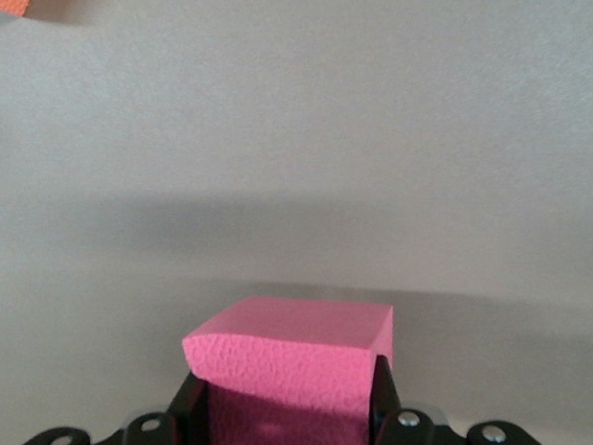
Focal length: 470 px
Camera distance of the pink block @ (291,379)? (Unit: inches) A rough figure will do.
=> 5in
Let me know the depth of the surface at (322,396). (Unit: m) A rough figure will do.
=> 0.12m
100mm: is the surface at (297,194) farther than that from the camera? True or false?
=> True
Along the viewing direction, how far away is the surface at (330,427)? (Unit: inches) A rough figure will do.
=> 5in
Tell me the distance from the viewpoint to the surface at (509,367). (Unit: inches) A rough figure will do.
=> 9in
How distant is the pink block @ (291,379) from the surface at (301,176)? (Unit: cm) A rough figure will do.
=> 13cm
